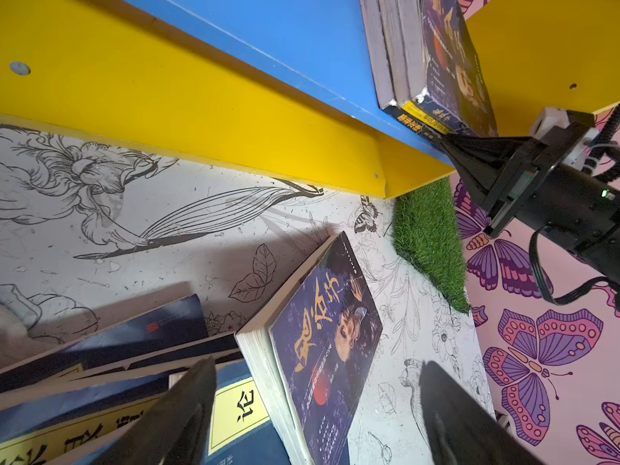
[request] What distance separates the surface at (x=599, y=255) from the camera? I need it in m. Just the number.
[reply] 0.20
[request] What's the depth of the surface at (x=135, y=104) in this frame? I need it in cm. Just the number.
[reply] 23
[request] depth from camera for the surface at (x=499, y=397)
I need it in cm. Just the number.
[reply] 61
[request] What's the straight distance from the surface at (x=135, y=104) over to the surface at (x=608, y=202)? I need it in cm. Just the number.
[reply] 40
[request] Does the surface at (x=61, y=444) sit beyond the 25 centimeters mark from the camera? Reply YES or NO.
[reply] NO
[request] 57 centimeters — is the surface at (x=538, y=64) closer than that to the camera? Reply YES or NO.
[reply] YES
